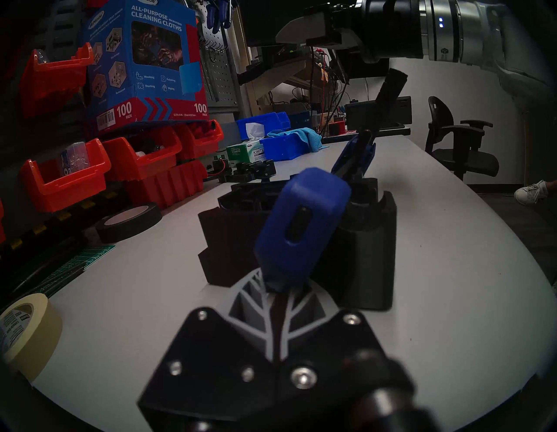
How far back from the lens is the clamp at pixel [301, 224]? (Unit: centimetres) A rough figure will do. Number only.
8
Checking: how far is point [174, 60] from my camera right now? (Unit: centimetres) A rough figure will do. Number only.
32
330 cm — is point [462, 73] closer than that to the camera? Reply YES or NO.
YES
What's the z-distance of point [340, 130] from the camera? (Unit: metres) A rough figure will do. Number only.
1.07
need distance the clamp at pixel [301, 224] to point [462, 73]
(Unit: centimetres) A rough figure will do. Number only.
288
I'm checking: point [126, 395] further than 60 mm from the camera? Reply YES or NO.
YES
